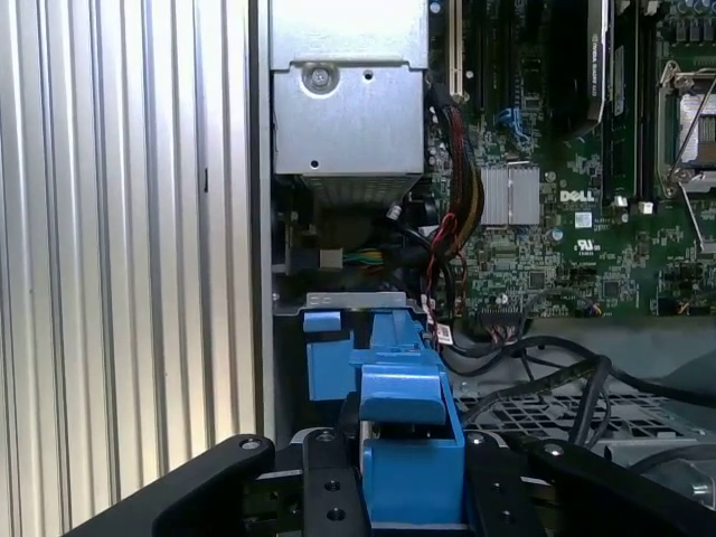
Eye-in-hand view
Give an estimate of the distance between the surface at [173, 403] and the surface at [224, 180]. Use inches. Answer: 7.0 inches
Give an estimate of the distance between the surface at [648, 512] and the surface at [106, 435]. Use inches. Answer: 14.6 inches
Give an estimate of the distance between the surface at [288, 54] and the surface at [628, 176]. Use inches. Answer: 10.1 inches
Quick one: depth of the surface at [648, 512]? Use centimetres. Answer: 8.2 centimetres
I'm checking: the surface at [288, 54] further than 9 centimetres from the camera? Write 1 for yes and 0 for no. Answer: 1
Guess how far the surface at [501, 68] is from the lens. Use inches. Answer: 12.8 inches
